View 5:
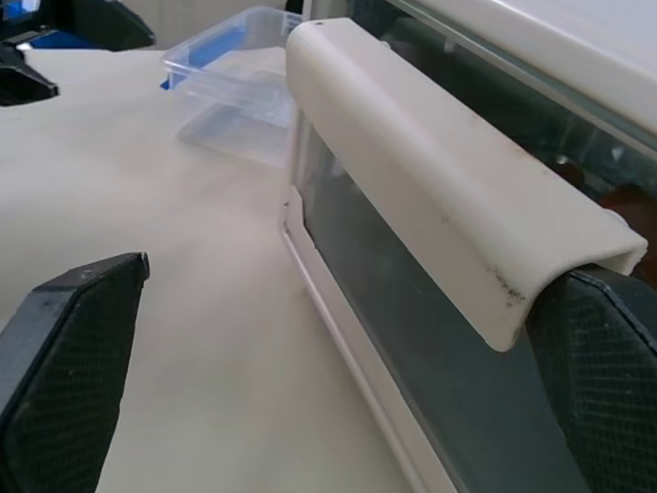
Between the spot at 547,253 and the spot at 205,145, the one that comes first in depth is the spot at 547,253.
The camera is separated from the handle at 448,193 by 99 mm.
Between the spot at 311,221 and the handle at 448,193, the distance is 172 mm.
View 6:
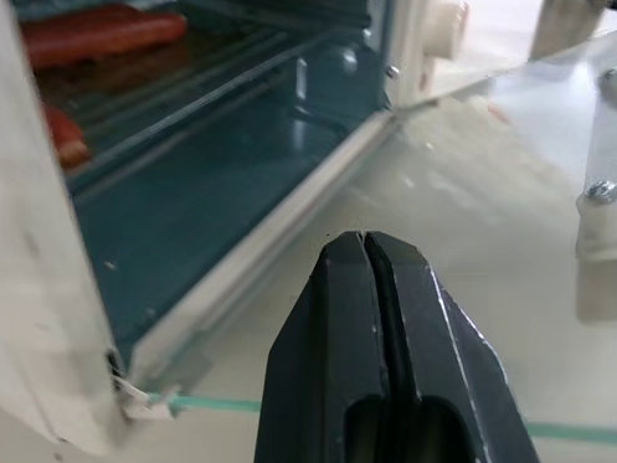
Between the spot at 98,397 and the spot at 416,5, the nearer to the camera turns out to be the spot at 98,397.
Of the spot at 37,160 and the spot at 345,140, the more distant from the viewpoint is the spot at 345,140.
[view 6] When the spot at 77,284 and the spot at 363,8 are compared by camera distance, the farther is the spot at 363,8.
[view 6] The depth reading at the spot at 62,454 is 178 mm.
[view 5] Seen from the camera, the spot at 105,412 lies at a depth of 80 mm.
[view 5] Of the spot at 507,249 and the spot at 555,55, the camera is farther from the spot at 555,55.
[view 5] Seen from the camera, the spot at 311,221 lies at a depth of 268 mm.
